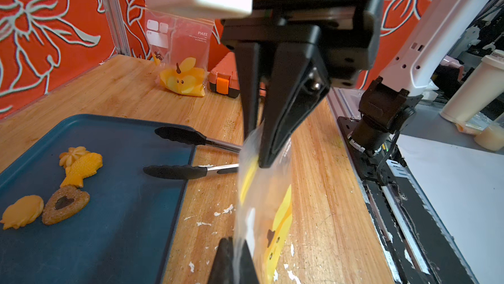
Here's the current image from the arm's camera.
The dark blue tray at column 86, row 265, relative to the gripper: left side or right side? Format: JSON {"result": "left"}
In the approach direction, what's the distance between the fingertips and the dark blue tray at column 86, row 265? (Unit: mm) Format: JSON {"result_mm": 74}
